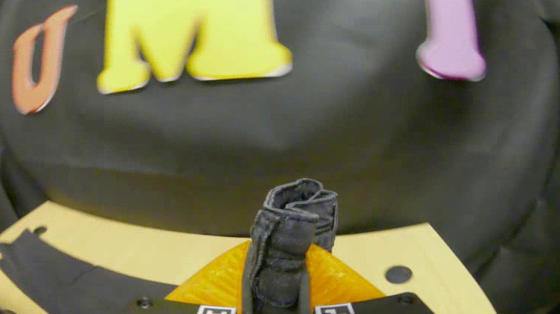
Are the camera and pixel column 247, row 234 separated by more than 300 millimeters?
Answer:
Yes.
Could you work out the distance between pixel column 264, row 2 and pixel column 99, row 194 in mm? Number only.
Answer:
618
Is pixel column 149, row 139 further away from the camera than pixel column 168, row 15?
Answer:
Yes.
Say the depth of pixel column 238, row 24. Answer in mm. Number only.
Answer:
321
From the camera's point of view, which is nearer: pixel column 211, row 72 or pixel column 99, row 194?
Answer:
pixel column 211, row 72
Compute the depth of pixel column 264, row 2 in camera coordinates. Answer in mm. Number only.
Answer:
305
